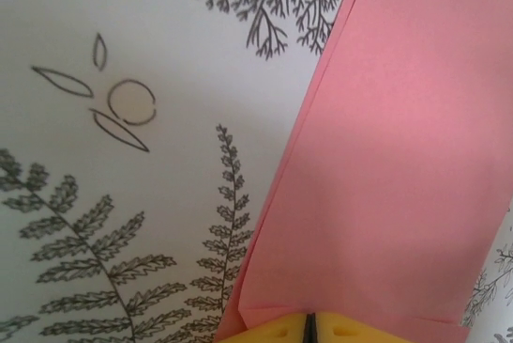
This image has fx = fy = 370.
Prompt: Does the pink paper at (414, 156) lie on the left-hand or right-hand side of the gripper?
Response: Right.

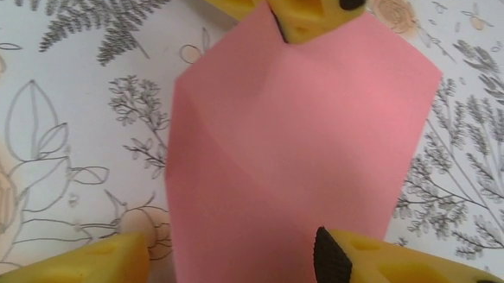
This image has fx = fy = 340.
Prompt: Does the paper at (296, 161) lie on the left-hand or right-hand side of the gripper?
Response: Right.

